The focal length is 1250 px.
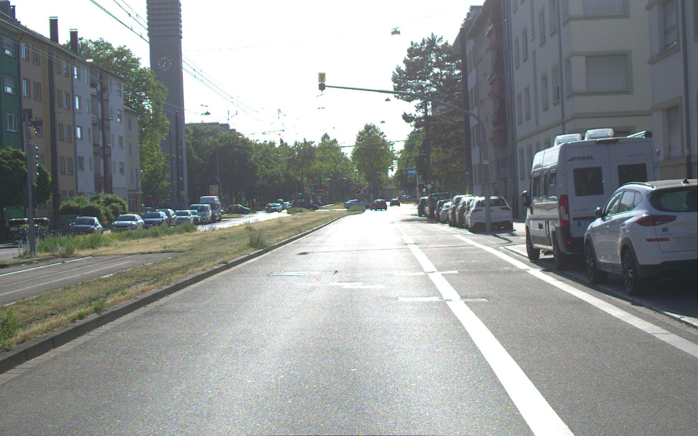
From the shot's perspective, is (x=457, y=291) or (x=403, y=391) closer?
(x=403, y=391)

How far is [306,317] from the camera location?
53.2 ft

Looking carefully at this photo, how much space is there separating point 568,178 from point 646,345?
11210mm

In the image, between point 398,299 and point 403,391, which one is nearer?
point 403,391

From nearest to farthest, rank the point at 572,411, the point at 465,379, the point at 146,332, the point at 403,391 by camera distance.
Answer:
the point at 572,411 < the point at 403,391 < the point at 465,379 < the point at 146,332

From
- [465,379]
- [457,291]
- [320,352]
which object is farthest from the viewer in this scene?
[457,291]

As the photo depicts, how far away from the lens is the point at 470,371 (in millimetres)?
11166

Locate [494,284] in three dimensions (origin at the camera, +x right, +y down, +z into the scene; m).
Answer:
(2.64, 1.26, 22.20)

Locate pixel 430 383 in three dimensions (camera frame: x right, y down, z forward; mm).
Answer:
(691, 1389, 10240)

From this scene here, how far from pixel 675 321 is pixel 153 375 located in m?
7.57

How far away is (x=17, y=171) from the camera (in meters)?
68.7

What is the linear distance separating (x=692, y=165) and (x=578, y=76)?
19.8 m

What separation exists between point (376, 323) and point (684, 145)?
870 inches

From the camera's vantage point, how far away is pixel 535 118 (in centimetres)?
6856

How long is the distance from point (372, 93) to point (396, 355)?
3918 centimetres

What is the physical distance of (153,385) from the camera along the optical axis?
10.2 m

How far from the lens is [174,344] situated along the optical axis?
13.2 m

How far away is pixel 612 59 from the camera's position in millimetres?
51000

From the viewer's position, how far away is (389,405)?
917 centimetres

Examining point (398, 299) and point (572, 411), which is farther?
point (398, 299)

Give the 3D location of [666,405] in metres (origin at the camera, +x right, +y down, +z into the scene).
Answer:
(2.36, 1.41, 9.18)

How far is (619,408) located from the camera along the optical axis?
9.17 metres

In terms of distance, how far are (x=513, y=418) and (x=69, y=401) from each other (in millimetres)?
3334
